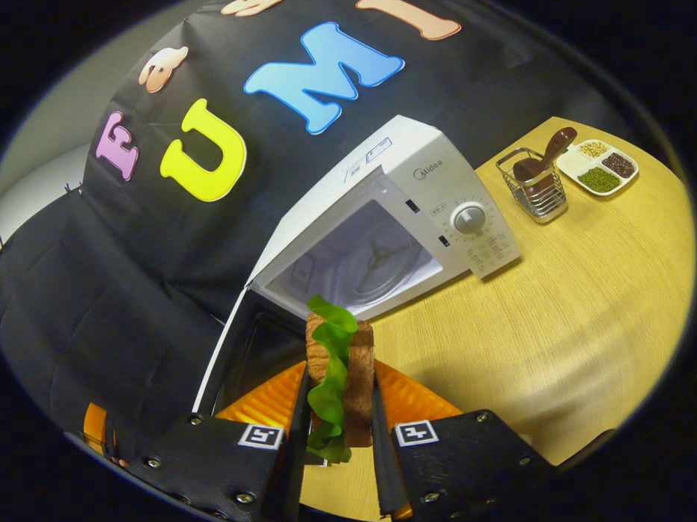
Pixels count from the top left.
In terms of distance from the camera, by what margin does the spot at (414, 222) exceed the spot at (351, 327)? No need to be exact.
Answer:
0.19 m
In terms of distance from the camera, by what margin does the spot at (165, 326) exceed the spot at (177, 125)? No need to be exact.
Answer:
0.47 m
In terms of distance from the camera, by what margin does the spot at (217, 374) exceed the spot at (376, 400)? No need to be exact.
Answer:
0.15 m
The spot at (486, 355) to the spot at (165, 326), how far? No need to be exact.
Answer:
1.36 m
